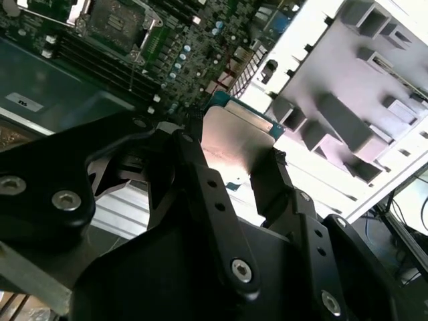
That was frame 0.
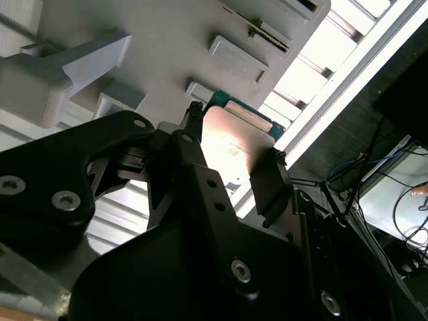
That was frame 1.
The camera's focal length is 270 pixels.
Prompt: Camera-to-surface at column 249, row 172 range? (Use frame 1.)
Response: 155 mm

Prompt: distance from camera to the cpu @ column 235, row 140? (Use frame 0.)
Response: 145 mm

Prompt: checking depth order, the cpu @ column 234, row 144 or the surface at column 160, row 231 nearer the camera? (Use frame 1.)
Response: The surface at column 160, row 231

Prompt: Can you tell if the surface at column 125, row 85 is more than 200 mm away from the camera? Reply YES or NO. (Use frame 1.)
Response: YES

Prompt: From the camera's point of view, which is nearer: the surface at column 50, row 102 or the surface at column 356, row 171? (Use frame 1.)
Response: The surface at column 50, row 102

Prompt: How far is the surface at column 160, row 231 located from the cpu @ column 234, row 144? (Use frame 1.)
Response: 80 mm

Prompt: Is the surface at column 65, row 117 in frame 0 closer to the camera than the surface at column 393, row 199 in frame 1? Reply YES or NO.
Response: YES

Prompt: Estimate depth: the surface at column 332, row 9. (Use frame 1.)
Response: 235 mm

